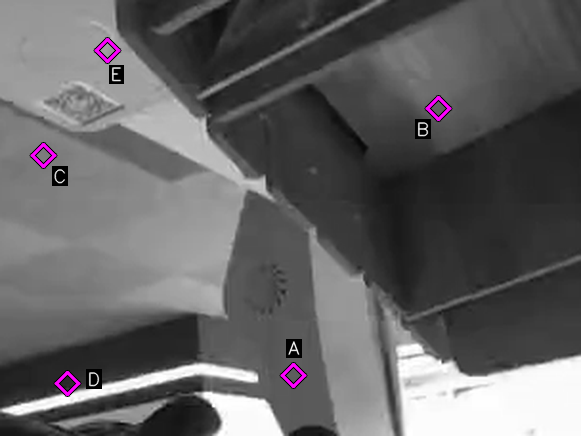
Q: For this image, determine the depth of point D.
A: The camera is 3.38 metres from point D.
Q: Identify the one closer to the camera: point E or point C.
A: Point E is closer to the camera.
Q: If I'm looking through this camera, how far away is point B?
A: I'd say 0.27 metres.
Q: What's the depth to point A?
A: Close to 1.37 metres.
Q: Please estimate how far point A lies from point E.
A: Estimated: 1.15 metres.
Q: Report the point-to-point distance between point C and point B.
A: 1.88 metres
